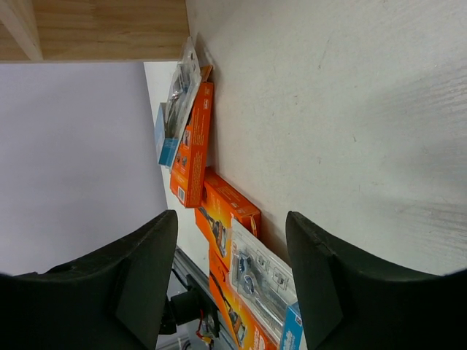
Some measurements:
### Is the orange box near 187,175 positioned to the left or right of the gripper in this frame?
left

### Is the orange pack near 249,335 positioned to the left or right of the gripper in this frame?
right

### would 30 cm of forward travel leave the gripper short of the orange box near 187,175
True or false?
false

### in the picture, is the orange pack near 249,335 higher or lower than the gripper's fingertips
lower

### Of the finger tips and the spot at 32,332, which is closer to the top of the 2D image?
the finger tips

